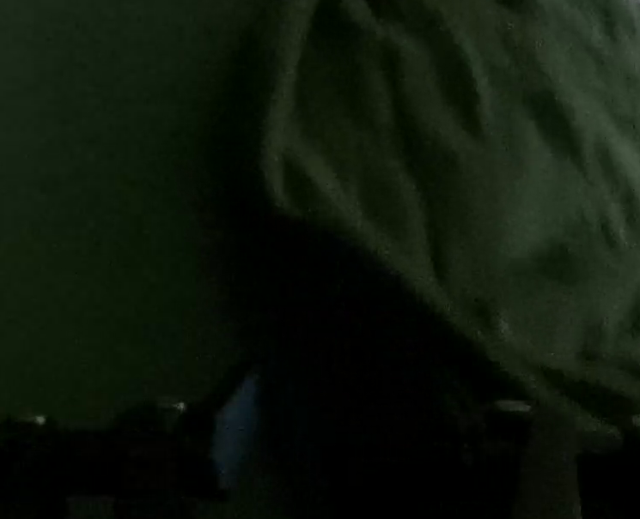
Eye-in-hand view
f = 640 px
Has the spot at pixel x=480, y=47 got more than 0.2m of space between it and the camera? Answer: yep
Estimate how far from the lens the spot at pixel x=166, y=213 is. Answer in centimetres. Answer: The camera sees the spot at pixel x=166, y=213 at a depth of 18.8cm.
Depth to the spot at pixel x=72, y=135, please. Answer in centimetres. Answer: The spot at pixel x=72, y=135 is at a depth of 18.9cm.
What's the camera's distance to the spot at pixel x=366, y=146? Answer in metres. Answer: In camera coordinates, the spot at pixel x=366, y=146 has a depth of 0.223m.
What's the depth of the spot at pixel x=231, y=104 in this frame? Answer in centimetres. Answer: The spot at pixel x=231, y=104 has a depth from the camera of 21.3cm.
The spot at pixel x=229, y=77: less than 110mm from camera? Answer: nope
